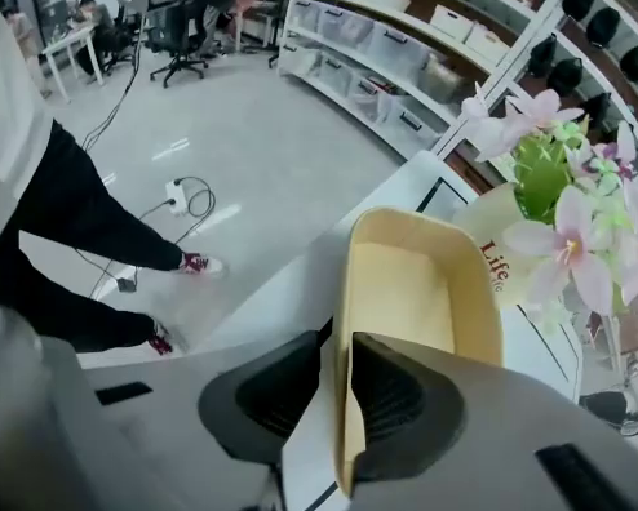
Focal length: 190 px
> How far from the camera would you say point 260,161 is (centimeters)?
122.3 centimeters.
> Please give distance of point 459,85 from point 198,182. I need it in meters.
1.822 meters.
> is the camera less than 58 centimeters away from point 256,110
No.
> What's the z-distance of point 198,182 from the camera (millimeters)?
1075 millimeters.
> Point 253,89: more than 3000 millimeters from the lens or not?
No.
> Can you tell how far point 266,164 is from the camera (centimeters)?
122.5 centimeters.
